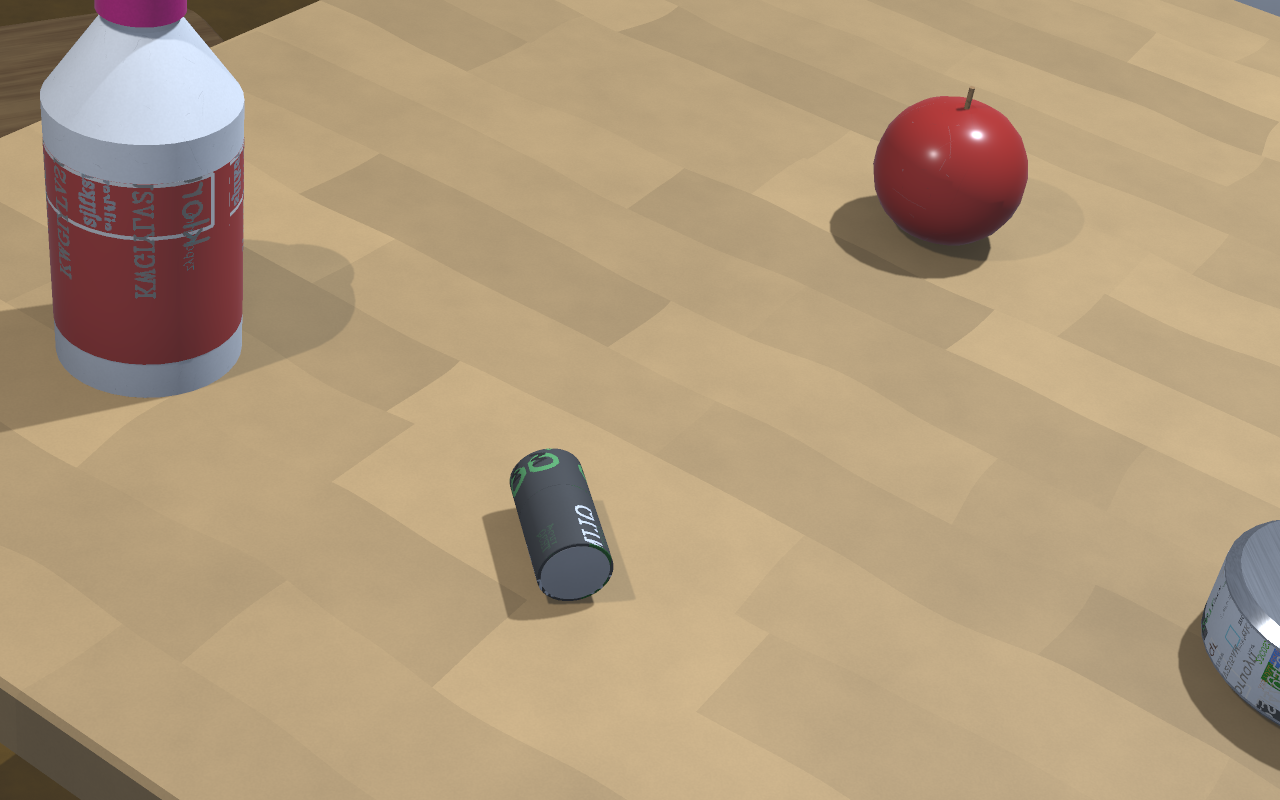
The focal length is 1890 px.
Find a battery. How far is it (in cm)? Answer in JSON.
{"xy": [560, 525], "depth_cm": 62.4}
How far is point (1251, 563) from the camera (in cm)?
64.1
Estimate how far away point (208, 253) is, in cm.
66.5
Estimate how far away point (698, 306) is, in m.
0.784
